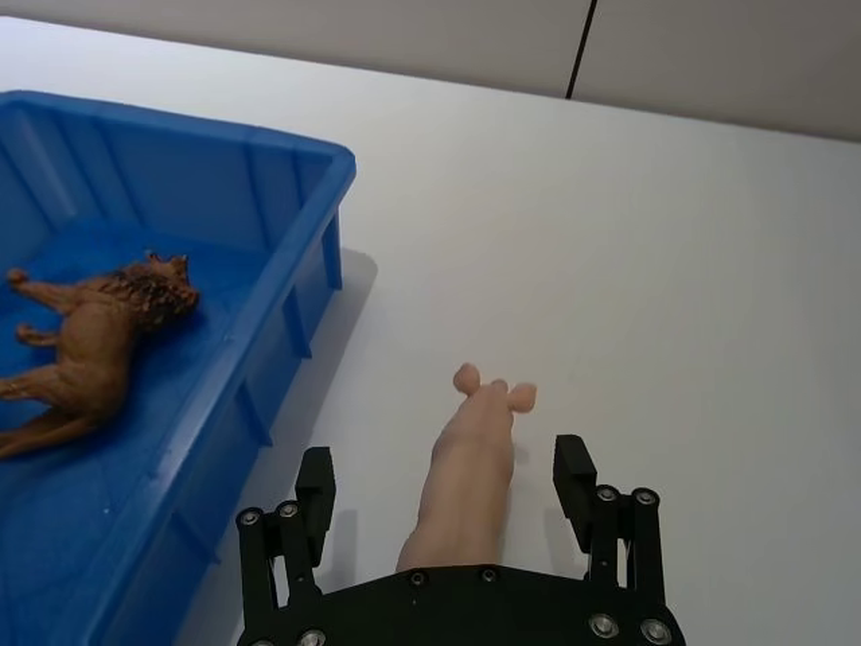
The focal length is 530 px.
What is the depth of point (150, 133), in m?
0.248
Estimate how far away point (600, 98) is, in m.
0.447
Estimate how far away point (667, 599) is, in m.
0.199
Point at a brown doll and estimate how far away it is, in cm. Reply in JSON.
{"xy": [464, 494], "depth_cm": 16.4}
